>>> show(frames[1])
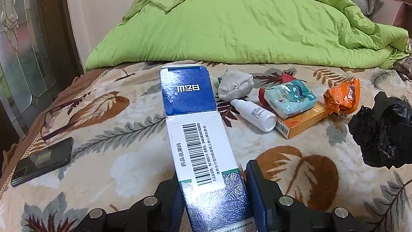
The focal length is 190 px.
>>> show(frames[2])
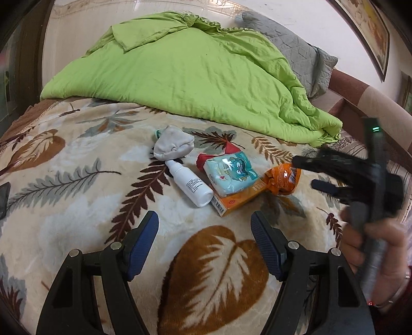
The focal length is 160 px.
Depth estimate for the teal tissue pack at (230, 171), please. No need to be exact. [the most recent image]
0.21 metres.
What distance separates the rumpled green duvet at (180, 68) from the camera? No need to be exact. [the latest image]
0.41 metres.
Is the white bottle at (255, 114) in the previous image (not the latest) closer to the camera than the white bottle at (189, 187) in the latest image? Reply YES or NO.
NO.
